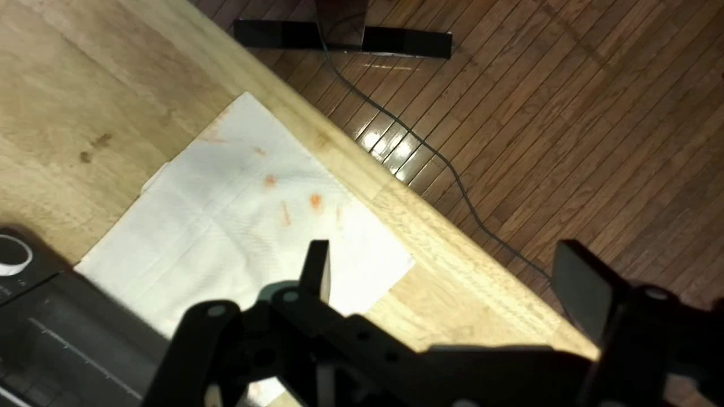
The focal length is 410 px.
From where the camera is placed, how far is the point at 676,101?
144.2cm

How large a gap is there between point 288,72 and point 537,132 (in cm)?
86.3

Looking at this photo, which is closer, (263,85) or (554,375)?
(554,375)

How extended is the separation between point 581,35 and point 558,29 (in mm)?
82

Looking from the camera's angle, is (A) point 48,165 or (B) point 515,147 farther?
(B) point 515,147

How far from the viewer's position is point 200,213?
463mm

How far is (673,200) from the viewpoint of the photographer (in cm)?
151.1

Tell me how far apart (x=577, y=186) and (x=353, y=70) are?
34.96 inches

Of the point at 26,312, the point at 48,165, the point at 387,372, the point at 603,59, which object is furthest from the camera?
the point at 603,59

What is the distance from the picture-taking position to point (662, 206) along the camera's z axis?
4.965ft

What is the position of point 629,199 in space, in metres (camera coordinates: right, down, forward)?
(0.956, -0.028, 1.501)

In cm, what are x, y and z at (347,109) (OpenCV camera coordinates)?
(-5.9, -32.1, 136.4)

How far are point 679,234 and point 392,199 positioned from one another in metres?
1.554

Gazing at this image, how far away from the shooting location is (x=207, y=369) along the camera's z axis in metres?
0.087

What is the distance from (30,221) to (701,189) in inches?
75.14

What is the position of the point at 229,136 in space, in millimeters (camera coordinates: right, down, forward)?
(-146, -77, 450)

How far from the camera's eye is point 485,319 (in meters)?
0.510

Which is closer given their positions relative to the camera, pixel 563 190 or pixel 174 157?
pixel 174 157

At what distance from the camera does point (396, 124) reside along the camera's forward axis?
1385mm

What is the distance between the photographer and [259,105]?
0.447m

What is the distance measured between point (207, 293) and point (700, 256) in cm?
179.9

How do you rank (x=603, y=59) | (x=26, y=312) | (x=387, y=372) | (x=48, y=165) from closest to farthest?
(x=387, y=372)
(x=26, y=312)
(x=48, y=165)
(x=603, y=59)

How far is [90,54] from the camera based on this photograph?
0.431 meters
